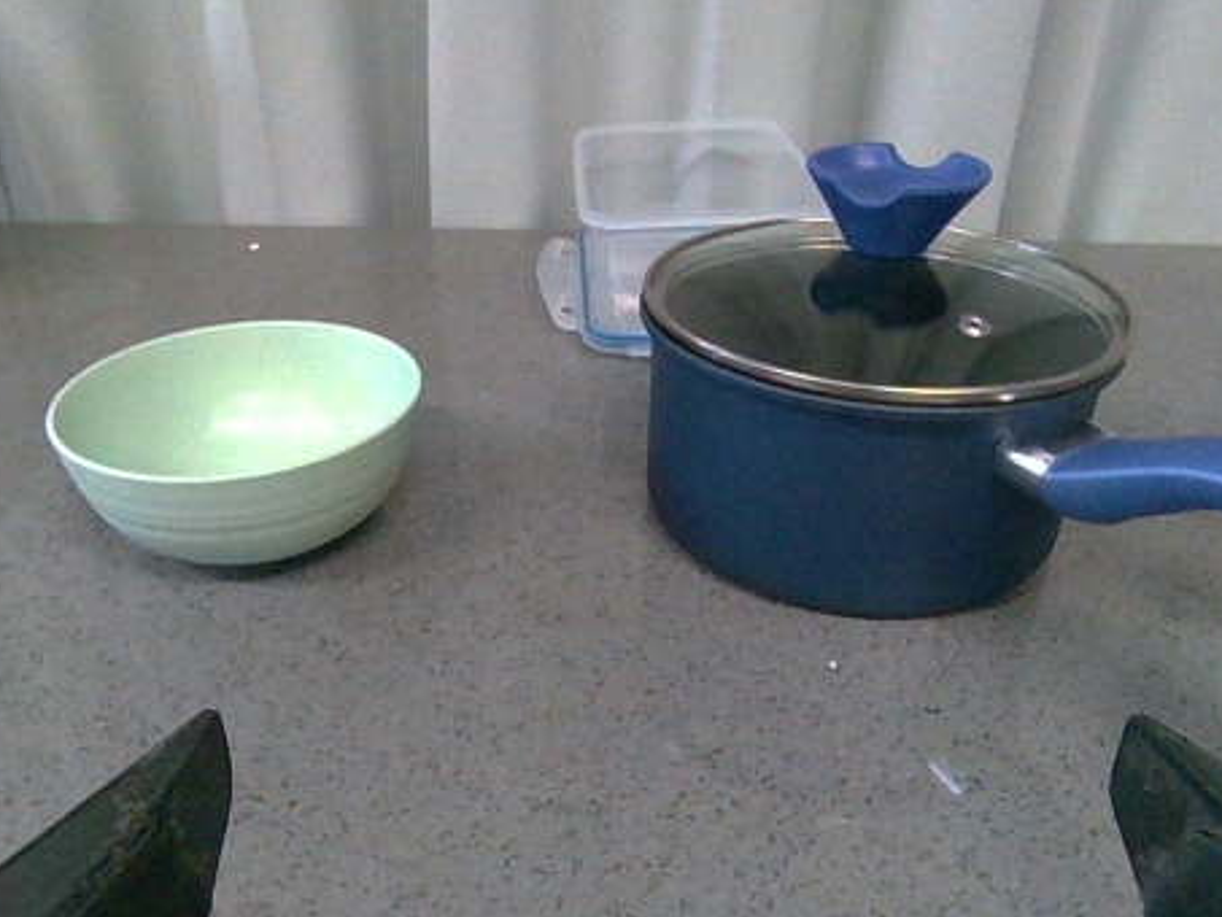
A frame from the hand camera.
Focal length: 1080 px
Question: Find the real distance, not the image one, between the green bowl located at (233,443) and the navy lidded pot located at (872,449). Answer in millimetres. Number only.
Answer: 260

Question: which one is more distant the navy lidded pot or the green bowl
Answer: green bowl

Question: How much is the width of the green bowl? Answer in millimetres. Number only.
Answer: 121

